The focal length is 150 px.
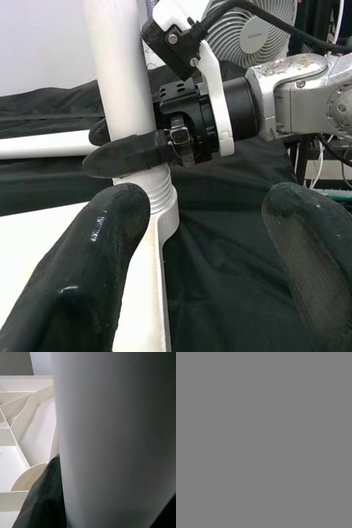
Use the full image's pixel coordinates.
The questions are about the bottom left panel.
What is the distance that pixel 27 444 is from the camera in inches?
9.85

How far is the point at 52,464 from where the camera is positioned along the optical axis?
73 mm

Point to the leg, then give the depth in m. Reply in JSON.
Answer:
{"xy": [127, 436], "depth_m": 0.047}

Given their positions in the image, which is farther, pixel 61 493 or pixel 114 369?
pixel 61 493

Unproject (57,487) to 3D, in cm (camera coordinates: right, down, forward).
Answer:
(-1.3, 2.0, 6.2)

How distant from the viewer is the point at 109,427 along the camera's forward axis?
4.7 centimetres

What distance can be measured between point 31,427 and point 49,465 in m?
0.247

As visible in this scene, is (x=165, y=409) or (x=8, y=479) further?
(x=8, y=479)

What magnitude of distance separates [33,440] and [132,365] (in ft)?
0.807

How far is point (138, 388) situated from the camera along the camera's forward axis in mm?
41

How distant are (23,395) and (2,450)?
0.235 m

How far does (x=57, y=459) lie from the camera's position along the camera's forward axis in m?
0.076

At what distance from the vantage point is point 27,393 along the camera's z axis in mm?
411

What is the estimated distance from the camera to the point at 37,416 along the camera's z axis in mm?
339

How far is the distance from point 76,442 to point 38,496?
0.089 ft

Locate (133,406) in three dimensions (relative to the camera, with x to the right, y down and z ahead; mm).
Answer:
(13, -10, 43)

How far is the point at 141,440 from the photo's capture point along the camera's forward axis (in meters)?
0.048

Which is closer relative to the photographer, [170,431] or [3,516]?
[170,431]
